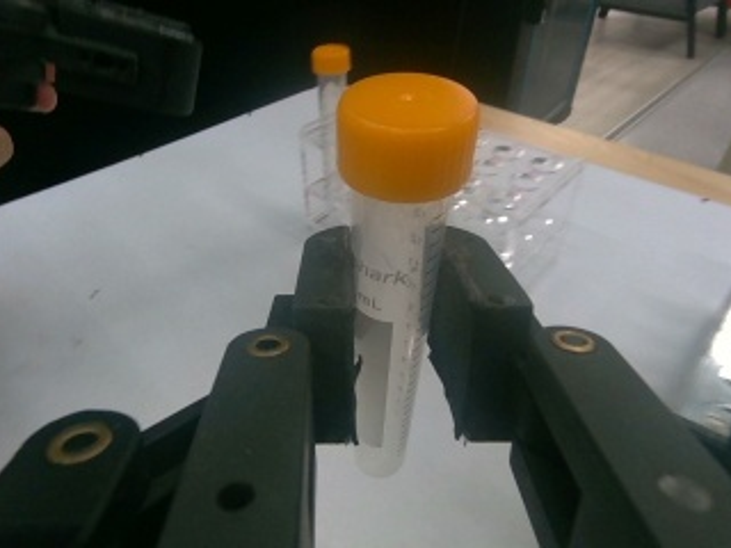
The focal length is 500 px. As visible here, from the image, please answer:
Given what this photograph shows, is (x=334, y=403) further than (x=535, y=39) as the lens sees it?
No

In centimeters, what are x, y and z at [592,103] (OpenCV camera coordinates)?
(107.1, -80.3, 235.1)

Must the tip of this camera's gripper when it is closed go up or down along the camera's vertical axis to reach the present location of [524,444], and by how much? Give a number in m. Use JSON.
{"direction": "down", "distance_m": 0.019}

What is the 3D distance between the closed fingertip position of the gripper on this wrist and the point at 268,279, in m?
0.212

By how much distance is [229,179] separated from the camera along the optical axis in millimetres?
409

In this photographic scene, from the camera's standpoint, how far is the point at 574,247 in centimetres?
33.8

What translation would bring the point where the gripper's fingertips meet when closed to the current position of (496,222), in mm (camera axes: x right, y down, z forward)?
(58, -32, 134)

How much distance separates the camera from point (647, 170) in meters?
0.460

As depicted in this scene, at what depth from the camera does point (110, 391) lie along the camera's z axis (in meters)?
0.248

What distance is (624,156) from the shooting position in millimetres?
481

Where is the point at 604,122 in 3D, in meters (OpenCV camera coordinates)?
(1.045, -0.666, 2.185)

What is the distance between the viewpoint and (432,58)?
4.367 feet

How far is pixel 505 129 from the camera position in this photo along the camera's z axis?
0.531 metres

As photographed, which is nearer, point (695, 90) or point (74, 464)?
point (74, 464)

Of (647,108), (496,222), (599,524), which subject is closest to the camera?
(599,524)

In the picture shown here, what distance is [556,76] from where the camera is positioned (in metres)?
1.748

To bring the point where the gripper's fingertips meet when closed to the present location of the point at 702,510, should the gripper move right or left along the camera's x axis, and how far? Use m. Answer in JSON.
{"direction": "right", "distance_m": 0.024}

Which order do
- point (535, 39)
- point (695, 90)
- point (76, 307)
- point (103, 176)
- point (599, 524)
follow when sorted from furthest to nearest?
point (695, 90)
point (535, 39)
point (103, 176)
point (76, 307)
point (599, 524)

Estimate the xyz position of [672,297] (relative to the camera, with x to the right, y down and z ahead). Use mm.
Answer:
(184, 14, 300)

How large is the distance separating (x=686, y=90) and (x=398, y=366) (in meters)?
3.037

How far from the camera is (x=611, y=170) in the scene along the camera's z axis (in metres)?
0.418

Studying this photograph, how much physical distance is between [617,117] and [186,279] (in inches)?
94.01

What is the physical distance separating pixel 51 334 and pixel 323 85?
21.1 cm

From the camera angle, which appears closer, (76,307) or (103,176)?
(76,307)

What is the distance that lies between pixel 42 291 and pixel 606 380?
0.335 m

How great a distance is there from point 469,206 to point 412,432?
115 mm
